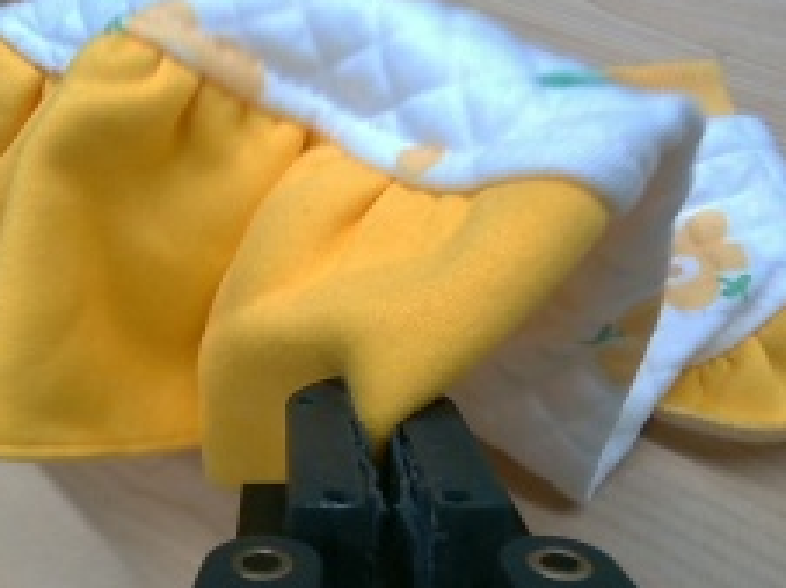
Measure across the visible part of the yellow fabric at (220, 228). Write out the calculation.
Physical span ~ 7.1 cm
Edges: (196, 439), (235, 100)
Apparent span = sqrt((235 - 196)**2 + (439 - 100)**2) = 341 px
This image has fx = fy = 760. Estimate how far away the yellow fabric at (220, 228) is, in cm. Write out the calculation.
Distance from the camera = focal length * physical span / apparent span = 760 * 7.1 / 341 = 15.8 cm
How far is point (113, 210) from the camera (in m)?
0.144
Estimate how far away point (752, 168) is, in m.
0.178
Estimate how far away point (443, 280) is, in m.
0.095
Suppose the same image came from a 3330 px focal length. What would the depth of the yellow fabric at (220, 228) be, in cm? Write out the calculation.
Distance from the camera = focal length * physical span / apparent span = 3330 * 7.1 / 341 = 69.3 cm
